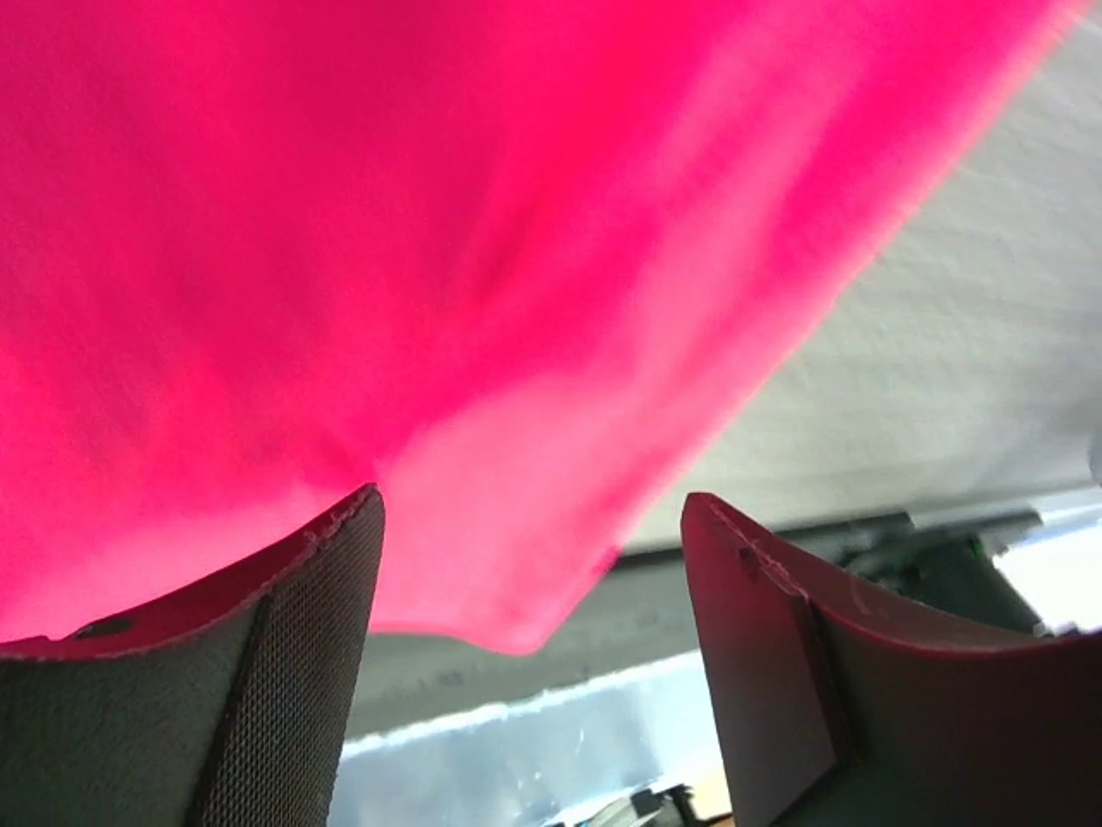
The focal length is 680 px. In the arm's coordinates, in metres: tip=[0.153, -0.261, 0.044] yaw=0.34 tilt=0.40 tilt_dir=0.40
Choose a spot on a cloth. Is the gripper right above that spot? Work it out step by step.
Cloth: pixel (472, 257)
Where the gripper would land: (489, 403)
Offset right in the picture ≈ -0.001 m
Offset up in the picture ≈ 0.045 m
Picture right, in the arm's axes = (cos(yaw), sin(yaw)) = (cos(0.34), sin(0.34)) = (0.943, 0.333)
Picture up, in the arm's axes = (-sin(yaw), cos(yaw)) = (-0.333, 0.943)
Move = offset right * picture right + offset up * picture up = -0.001 * (0.943, 0.333) + 0.045 * (-0.333, 0.943) = (-0.016, 0.042) m
New position = tip + move = (0.153, -0.261) + (-0.016, 0.042) = (0.137, -0.219) m
Distance to move = sqrt((-0.016)^2 + 0.042^2) = 0.045 m
Lined up (within 0.02 m)? 0.045 >= 0.02, so no
